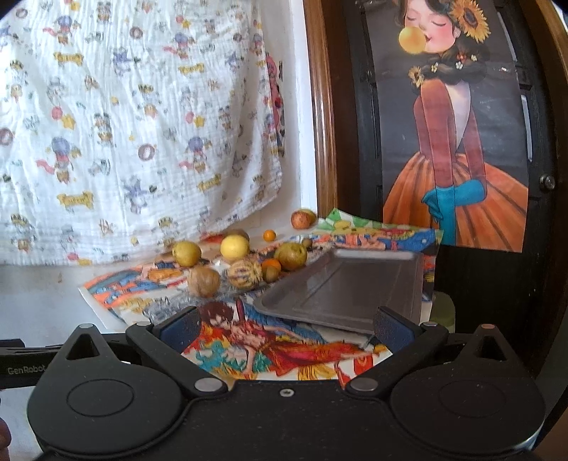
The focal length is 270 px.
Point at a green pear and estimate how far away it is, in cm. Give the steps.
Position in the image: (290, 255)
Endpoints: (273, 256), (307, 256)
Apparent size = 307 - 273 = 34 px
True size ≈ 6.0 cm
Depth = focal length * true size / apparent size = 270 * 6.0 / 34 = 47.6 cm
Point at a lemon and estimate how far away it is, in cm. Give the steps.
Position in the image: (234, 246)
Endpoints: (220, 247), (249, 247)
Apparent size = 249 - 220 = 29 px
True size ≈ 5.9 cm
Depth = focal length * true size / apparent size = 270 * 5.9 / 29 = 54.9 cm
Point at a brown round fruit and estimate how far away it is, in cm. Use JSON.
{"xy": [203, 281], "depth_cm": 35.8}
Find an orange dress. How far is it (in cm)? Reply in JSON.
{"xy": [456, 156], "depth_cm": 77.8}
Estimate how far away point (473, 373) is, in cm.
5.0
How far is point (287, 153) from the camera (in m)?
0.85
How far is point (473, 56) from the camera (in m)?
0.61
